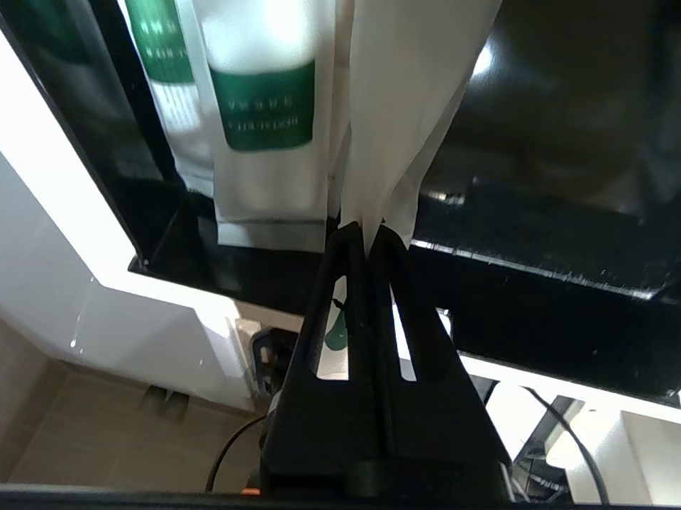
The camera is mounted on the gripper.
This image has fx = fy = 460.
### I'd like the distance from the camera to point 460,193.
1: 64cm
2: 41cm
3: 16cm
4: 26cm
3: 16cm

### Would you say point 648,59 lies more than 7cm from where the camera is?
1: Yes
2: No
1: Yes

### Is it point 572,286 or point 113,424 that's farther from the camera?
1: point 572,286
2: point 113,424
2: point 113,424

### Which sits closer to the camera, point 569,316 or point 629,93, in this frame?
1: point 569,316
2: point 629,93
2: point 629,93

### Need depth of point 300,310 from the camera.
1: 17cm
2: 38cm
1: 17cm

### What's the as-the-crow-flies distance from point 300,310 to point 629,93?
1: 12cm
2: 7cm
1: 12cm

